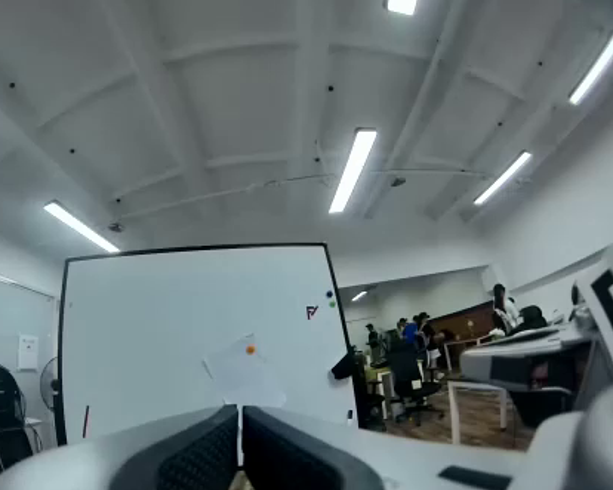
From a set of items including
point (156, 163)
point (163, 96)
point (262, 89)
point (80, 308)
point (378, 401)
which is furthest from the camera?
point (378, 401)

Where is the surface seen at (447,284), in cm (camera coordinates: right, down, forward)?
(345.1, 81.5, 526.2)

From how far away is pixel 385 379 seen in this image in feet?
11.19

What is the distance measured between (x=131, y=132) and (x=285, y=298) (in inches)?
110.77

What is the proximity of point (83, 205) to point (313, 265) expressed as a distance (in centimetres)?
377.4

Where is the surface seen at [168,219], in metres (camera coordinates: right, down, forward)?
(-2.477, -0.564, 3.624)

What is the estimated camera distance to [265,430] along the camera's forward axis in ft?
0.24

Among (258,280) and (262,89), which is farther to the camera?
(262,89)

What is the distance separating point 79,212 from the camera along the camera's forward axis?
2.48 m

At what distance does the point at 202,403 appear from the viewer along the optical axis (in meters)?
0.60

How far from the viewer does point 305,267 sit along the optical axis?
1061mm

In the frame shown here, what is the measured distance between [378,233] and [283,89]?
3789 mm

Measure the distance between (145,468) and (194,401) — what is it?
0.82 metres

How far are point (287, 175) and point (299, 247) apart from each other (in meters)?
2.87

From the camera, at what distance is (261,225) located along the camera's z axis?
450.1 cm

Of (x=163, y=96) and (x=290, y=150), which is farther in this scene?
(x=290, y=150)

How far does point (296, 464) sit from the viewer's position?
0.06 metres

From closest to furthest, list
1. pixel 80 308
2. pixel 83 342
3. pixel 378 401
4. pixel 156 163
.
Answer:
pixel 83 342 → pixel 80 308 → pixel 156 163 → pixel 378 401

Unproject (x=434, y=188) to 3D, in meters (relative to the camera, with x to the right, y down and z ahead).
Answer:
(2.543, -1.159, 4.480)

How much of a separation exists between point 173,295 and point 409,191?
467.2 centimetres

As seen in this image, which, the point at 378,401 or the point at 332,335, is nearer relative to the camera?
the point at 332,335

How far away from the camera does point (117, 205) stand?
2930mm

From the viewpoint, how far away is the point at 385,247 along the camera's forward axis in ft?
17.39
